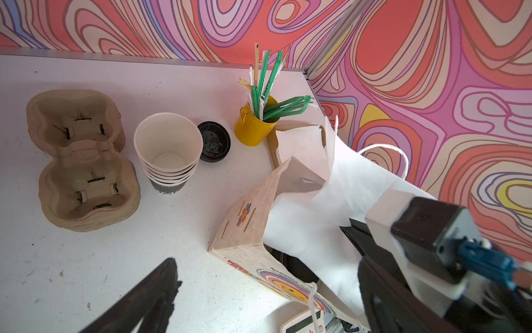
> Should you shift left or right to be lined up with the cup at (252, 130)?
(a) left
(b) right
(a)
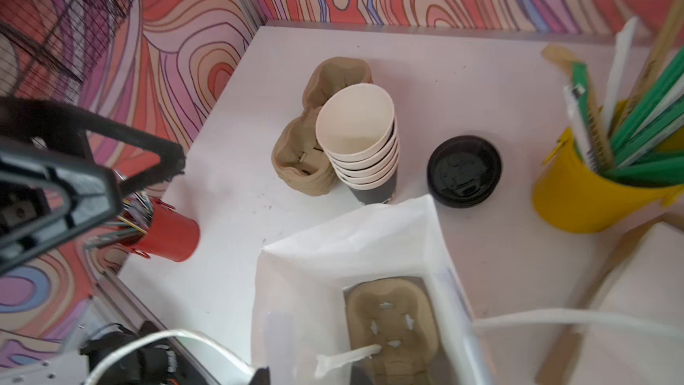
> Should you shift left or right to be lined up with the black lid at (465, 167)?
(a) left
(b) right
(b)
